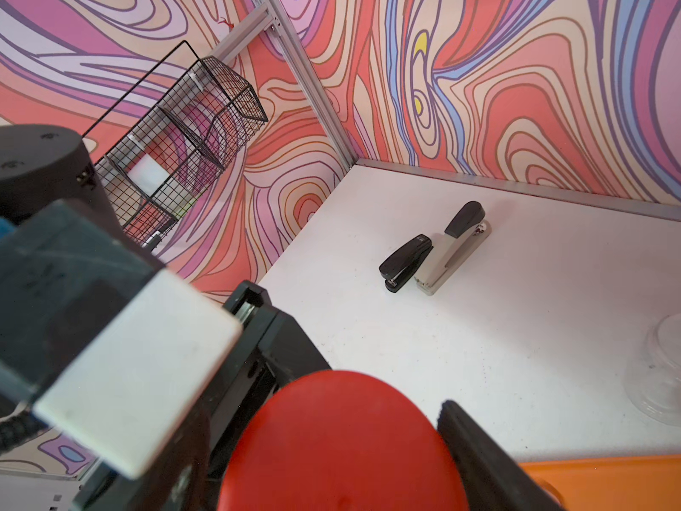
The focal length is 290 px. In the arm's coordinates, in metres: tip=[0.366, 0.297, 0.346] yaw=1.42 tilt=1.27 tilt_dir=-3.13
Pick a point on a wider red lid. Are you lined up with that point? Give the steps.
Wider red lid: pixel (344, 442)
Going straight down, the gripper lands at: (328, 418)
Error right in the image: about 0.011 m
Error up in the image: about -0.010 m
Image right, in the arm's axes = (cos(yaw), sin(yaw)) = (cos(1.42), sin(1.42)) = (0.150, 0.989)
Image up, in the arm's axes = (-sin(yaw), cos(yaw)) = (-0.989, 0.150)
Move = error right * image right + error up * image up = 0.011 * (0.150, 0.989) + (-0.010) * (-0.989, 0.150) = (0.012, 0.009) m
Goal = tip + move = (0.366, 0.297) + (0.012, 0.009) = (0.378, 0.306) m
Length of the move = sqrt(0.012^2 + 0.009^2) = 0.015 m
Lined up (within 0.02 m)? 0.015 < 0.02, so yes
